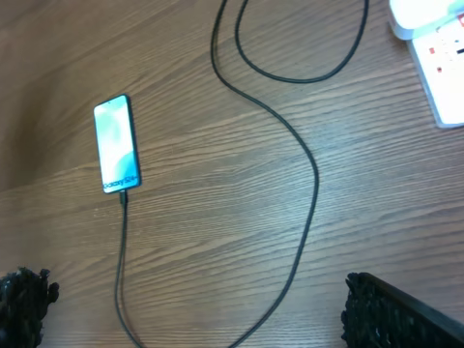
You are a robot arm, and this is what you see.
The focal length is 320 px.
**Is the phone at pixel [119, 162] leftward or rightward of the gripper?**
left

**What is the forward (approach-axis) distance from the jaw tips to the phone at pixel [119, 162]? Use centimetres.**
approx. 40.4 centimetres

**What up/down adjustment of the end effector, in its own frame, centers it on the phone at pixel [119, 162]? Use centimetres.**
12.9 centimetres down

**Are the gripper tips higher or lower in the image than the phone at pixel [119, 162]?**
lower

